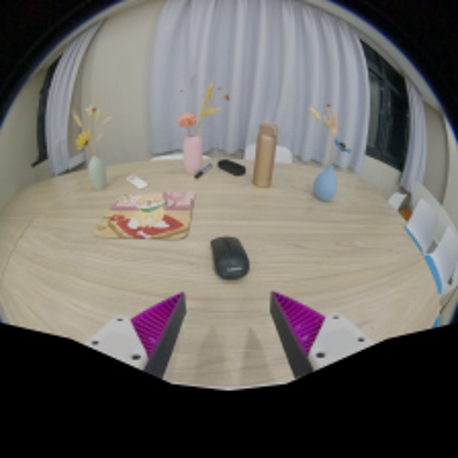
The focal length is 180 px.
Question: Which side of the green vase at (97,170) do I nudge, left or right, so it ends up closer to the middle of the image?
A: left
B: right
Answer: A: left

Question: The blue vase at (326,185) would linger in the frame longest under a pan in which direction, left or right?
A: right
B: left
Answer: A: right

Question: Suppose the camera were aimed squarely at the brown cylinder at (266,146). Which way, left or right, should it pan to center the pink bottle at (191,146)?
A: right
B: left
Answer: B: left

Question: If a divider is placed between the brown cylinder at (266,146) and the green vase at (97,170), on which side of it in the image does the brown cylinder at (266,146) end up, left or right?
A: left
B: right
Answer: B: right

